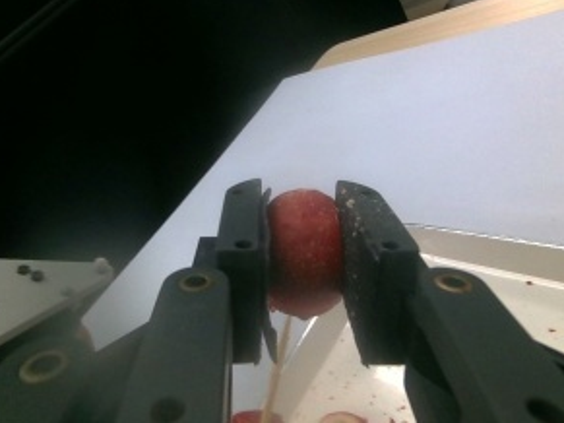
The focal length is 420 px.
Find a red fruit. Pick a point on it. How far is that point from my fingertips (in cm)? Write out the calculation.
Where the fingertips would meet: pixel (294, 214), depth ≈ 11.2 cm
Red fruit: pixel (303, 214), depth ≈ 9.6 cm
Forward = object depth − fingertip depth = 9.6 − 11.2 = -1.6 cm
Right of the fingertips ≈ 0.1 cm
Down from the fingertips ≈ -0.1 cm
Distance = √(forward² + right² + down²) = √((-1.6)² + 0.1² + (-0.1)²) = 1.6 cm
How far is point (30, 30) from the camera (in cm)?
102.5
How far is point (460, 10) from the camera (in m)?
0.462
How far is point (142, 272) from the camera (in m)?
0.475
